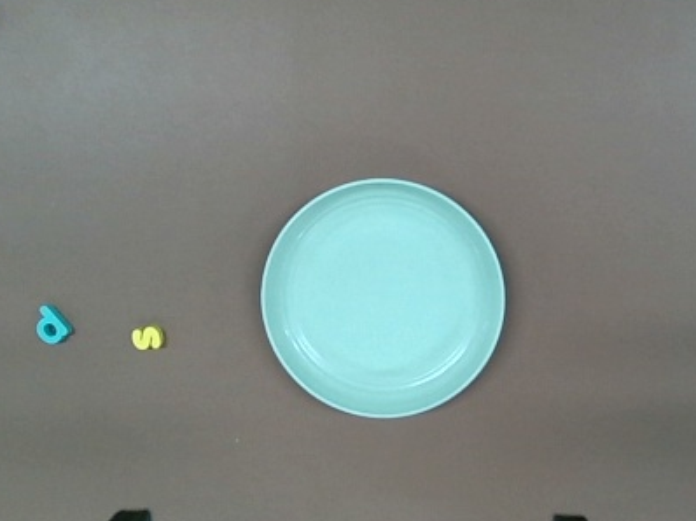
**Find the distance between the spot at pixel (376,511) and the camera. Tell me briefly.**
Close to 60.0 cm.

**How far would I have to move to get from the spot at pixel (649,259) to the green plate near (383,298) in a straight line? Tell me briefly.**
Estimated: 22.3 cm.

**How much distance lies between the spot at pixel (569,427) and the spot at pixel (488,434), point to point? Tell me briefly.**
Just about 7.0 cm.

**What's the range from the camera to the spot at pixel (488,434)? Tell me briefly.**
Depth: 57.7 cm.

